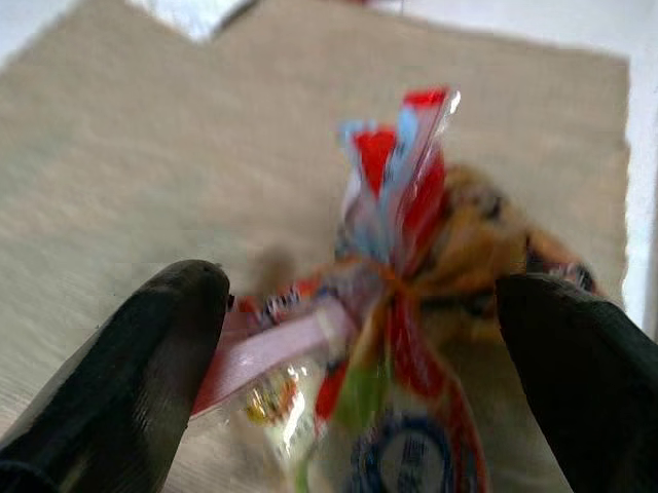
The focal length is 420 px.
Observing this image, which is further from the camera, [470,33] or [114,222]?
[470,33]

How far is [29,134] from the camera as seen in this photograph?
0.20 metres

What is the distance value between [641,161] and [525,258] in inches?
4.48

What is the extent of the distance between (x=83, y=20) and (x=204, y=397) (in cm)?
25.3

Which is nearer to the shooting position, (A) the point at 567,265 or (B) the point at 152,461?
(B) the point at 152,461

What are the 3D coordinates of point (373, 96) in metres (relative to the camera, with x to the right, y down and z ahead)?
(0.022, -0.071, 0.205)

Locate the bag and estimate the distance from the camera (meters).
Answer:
(410, 309), 0.099 meters

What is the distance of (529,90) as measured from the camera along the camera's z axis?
0.21 metres

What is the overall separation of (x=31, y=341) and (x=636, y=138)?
0.26 m

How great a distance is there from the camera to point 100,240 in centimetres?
16.1

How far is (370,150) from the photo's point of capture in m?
0.12

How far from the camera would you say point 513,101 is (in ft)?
0.67

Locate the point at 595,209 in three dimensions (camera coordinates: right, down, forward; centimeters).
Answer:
(10.7, -1.3, 16.7)

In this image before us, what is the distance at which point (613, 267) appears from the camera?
153mm

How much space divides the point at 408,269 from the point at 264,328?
1.61 inches

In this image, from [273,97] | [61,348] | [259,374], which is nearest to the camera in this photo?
[259,374]

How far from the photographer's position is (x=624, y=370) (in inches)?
2.43

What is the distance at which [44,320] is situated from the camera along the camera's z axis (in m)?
0.14
